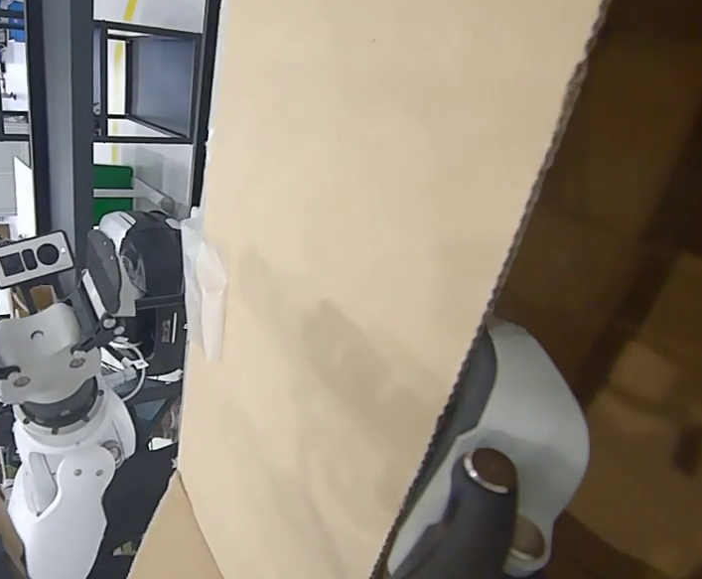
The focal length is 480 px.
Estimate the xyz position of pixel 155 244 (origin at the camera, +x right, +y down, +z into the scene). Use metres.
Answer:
(-0.611, -0.123, 1.430)

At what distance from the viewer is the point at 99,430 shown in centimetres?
37.0

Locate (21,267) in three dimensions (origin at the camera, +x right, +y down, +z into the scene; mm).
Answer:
(-257, -14, 332)

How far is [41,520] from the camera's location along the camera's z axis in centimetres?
35.0

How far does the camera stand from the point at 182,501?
23.0 centimetres

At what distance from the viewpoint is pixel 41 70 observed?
693 mm

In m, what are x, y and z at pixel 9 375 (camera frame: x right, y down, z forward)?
(-0.217, 0.059, 0.269)

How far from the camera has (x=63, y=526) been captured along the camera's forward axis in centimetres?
36.3

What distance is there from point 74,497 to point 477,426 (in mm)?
405

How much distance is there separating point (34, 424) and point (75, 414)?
3.5 centimetres

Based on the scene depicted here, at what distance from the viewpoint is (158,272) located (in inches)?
55.02

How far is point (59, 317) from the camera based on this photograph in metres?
0.292

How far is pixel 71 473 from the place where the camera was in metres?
0.359

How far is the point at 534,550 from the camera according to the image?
80mm
